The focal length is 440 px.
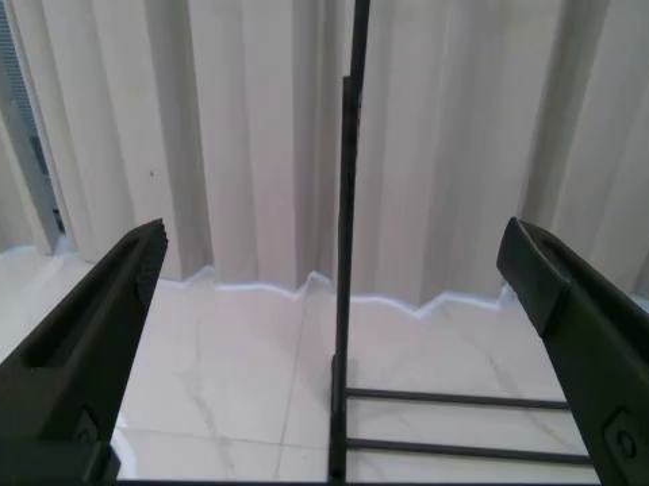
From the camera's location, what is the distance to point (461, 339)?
49.70 inches

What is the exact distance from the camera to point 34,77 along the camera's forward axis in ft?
3.957

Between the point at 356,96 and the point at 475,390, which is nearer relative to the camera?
the point at 356,96

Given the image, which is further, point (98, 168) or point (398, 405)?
point (98, 168)

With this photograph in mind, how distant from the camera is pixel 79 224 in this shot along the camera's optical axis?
4.637 ft

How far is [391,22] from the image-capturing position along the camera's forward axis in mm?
1081

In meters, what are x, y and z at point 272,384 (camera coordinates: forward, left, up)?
(1.075, 0.129, -0.351)

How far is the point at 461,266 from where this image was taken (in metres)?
1.407

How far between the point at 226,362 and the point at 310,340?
24.0 centimetres

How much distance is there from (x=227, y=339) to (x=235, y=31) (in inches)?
32.18

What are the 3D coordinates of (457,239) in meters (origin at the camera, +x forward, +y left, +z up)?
(1.367, -0.407, 0.009)

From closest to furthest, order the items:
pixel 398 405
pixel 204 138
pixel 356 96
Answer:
pixel 356 96 < pixel 398 405 < pixel 204 138

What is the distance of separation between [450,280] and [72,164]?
4.078 ft

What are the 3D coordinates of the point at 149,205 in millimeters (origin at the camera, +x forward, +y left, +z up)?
(1307, 535, 113)

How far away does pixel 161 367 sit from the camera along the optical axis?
1.101 m

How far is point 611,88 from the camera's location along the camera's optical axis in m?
1.110

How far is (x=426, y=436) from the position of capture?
967 millimetres

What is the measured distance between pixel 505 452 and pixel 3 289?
1.500 m

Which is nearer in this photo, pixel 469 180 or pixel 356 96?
pixel 356 96

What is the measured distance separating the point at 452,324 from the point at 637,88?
2.507 ft

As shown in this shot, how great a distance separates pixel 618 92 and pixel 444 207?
49.7 centimetres

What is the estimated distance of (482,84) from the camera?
1148 mm

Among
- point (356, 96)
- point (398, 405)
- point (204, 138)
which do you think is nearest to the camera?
point (356, 96)
